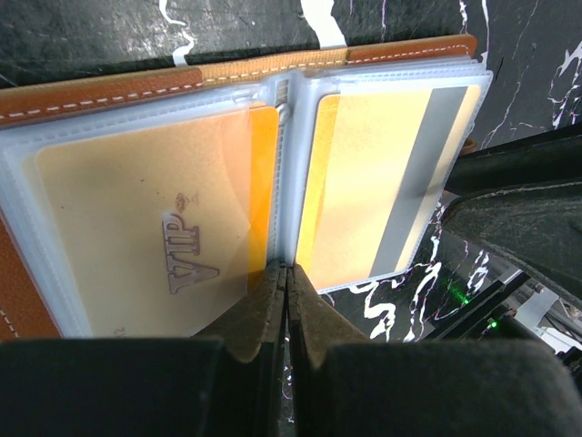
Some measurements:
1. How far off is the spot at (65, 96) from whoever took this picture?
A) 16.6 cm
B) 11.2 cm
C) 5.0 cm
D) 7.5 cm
D)
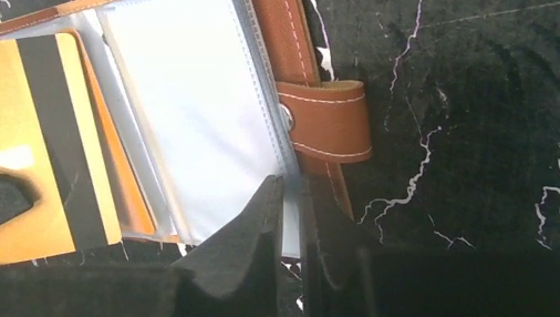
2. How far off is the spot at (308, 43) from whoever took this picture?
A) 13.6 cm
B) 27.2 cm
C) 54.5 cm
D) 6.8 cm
A)
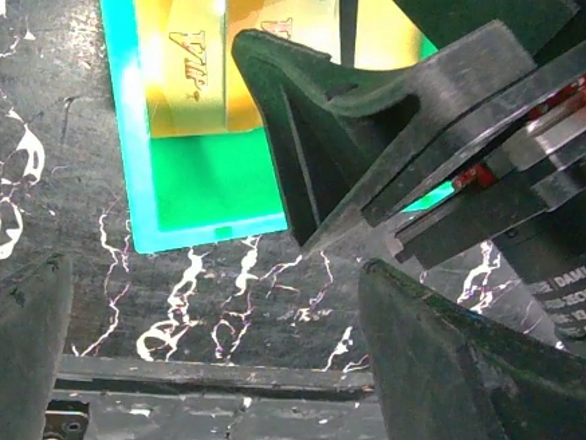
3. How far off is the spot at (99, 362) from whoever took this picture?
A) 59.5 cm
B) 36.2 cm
B)
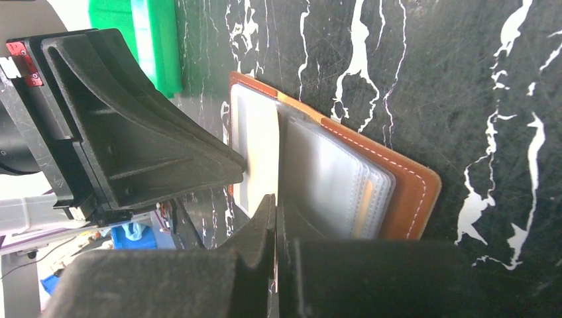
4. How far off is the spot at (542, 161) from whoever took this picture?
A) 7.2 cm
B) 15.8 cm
A)
